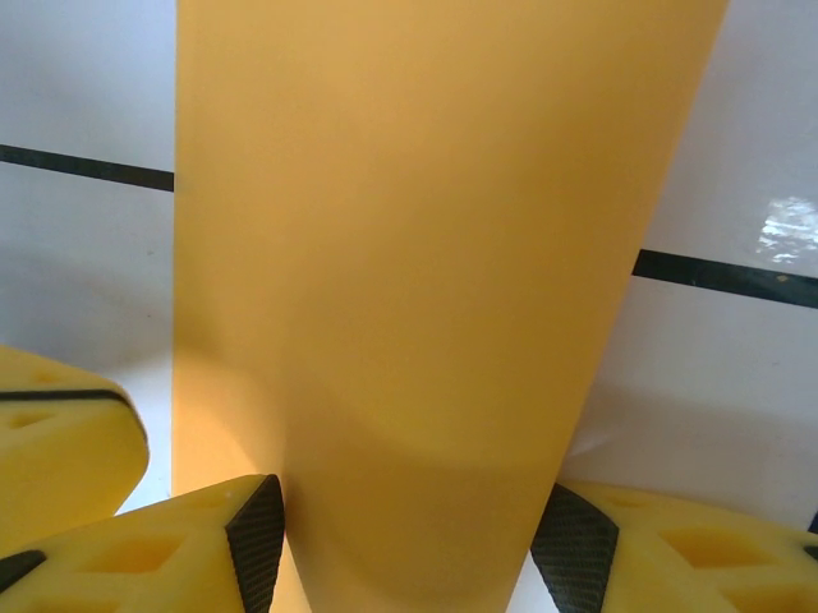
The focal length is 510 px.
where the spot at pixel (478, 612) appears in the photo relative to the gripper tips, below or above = below
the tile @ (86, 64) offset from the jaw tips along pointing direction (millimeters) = 44
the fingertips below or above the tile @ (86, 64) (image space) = below
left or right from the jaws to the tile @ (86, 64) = left
